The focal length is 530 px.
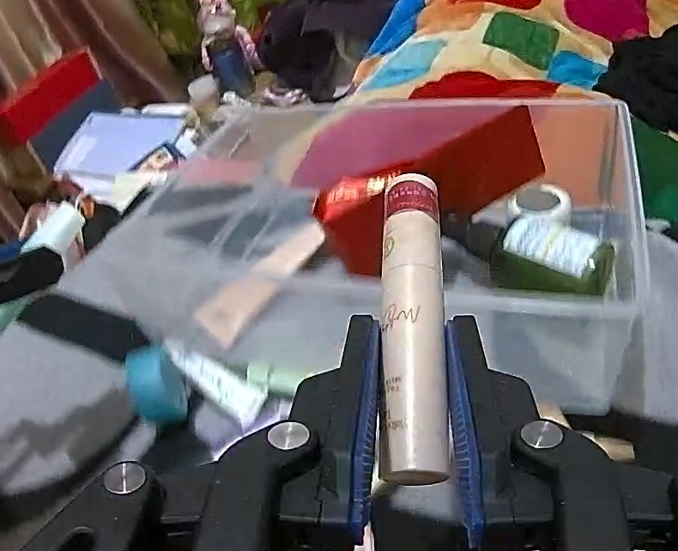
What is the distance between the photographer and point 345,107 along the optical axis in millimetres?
327

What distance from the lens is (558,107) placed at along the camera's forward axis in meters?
0.270

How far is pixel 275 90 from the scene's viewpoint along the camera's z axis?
1125 mm

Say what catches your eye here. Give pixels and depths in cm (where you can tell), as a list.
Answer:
- dark red cap (411, 197): 13.9 cm
- white tape roll (541, 201)

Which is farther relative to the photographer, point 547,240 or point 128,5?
point 128,5

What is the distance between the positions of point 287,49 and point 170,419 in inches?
36.32

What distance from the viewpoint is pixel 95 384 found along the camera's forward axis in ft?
0.983

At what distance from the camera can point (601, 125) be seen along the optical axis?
0.267 m

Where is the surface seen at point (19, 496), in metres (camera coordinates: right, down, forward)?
(-0.183, 0.130, 0.243)

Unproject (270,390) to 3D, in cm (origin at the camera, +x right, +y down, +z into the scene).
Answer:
(-3.4, 5.7, 25.5)

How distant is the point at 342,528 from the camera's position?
0.071m

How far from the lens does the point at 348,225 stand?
0.910ft

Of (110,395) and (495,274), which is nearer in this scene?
(495,274)

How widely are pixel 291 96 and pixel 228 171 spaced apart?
2.607 feet

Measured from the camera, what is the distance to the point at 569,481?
6.8cm

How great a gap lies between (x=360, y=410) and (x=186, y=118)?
3.244 feet

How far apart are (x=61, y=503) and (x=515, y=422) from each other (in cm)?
25.3

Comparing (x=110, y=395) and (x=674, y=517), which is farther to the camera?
(x=110, y=395)
